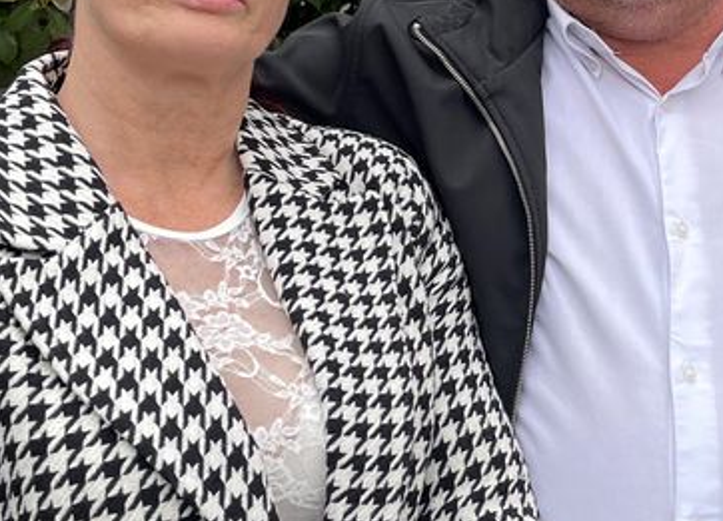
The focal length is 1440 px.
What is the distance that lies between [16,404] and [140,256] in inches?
8.9

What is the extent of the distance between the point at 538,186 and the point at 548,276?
0.13 meters

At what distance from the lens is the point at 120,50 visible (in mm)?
1655

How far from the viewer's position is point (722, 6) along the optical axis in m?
2.23

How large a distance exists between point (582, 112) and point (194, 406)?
0.93 meters

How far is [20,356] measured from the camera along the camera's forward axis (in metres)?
1.43

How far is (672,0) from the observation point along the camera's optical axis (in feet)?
6.99

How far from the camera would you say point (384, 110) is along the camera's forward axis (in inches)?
86.5

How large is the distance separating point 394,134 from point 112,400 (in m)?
0.86

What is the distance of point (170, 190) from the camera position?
171cm

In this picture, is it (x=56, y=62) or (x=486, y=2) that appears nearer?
(x=56, y=62)

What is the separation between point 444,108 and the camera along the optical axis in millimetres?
2102

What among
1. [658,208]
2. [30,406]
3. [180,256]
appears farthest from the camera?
[658,208]

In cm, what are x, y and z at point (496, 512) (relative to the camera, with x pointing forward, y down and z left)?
(175, 30, -16)

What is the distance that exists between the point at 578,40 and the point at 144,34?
826 millimetres

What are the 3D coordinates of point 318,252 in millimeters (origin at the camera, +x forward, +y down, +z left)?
(1713, -10, 51)

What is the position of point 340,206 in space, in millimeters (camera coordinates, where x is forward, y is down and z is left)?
(1782, -67, 26)

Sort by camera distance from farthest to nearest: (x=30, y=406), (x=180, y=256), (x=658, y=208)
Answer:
1. (x=658, y=208)
2. (x=180, y=256)
3. (x=30, y=406)

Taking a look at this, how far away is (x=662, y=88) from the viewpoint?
220cm

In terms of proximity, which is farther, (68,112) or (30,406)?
(68,112)

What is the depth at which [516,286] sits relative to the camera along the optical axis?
6.58 feet

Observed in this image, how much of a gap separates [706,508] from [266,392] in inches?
28.4

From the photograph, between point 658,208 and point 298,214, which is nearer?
point 298,214
